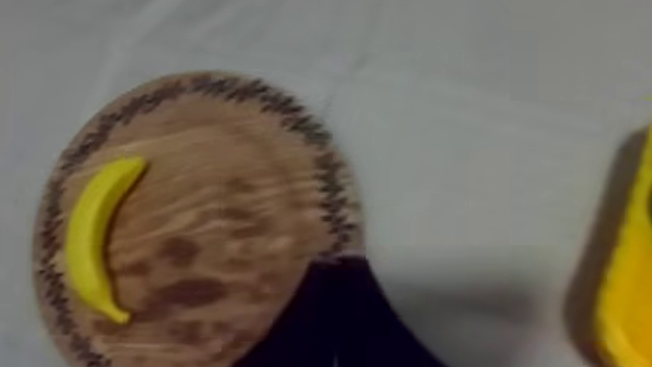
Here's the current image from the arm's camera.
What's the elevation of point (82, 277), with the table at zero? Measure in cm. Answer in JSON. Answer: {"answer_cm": 2.9}
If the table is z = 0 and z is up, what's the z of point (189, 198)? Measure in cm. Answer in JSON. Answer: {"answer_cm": 0.0}
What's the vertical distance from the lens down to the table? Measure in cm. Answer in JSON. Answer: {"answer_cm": 45.1}
